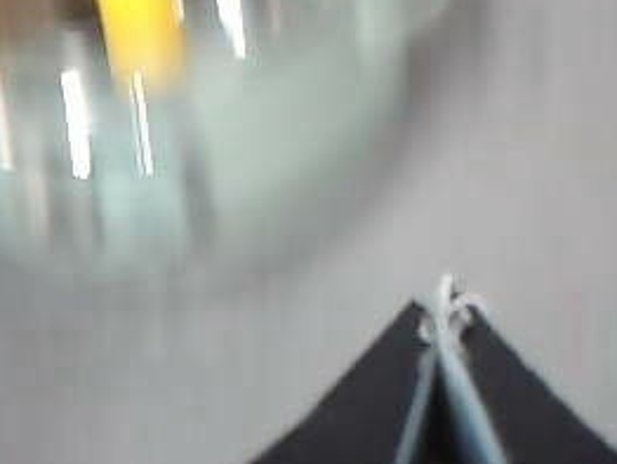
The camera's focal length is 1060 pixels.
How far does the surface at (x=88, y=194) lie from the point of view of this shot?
47.7 centimetres
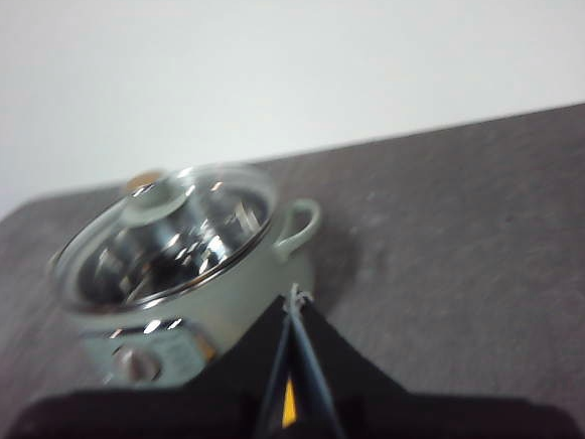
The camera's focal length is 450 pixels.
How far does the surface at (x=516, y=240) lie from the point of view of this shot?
49.1 centimetres
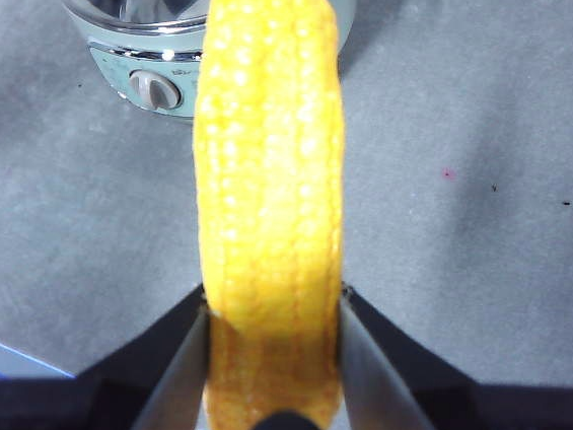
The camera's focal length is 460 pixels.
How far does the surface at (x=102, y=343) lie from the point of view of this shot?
37.6 centimetres
